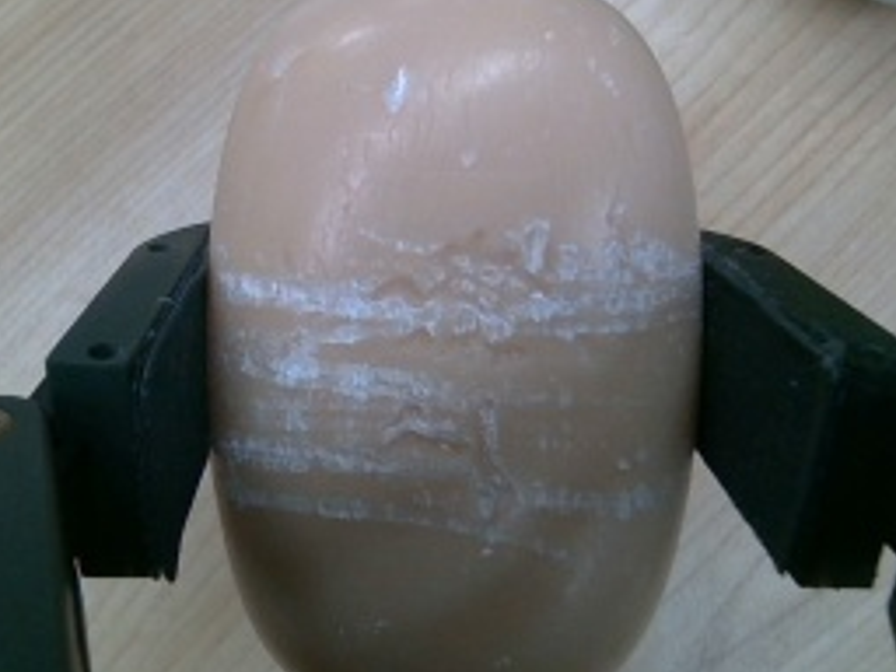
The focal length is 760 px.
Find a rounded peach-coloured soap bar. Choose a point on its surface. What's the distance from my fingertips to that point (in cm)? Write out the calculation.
Where the fingertips would meet: at (435, 283), depth: about 11.2 cm
Rounded peach-coloured soap bar: at (456, 302), depth: about 6.8 cm
Forward = object depth - fingertip depth = 6.8 - 11.2 = -4.4 cm
Right of the fingertips: about -0.2 cm
Down from the fingertips: about 0.1 cm
Distance = sqrt(forward^2 + right^2 + down^2) = sqrt((-4.4)^2 + (-0.2)^2 + 0.1^2) = 4.4 cm
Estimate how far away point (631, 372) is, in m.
0.07
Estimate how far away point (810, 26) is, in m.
0.16
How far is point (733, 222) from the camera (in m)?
0.16
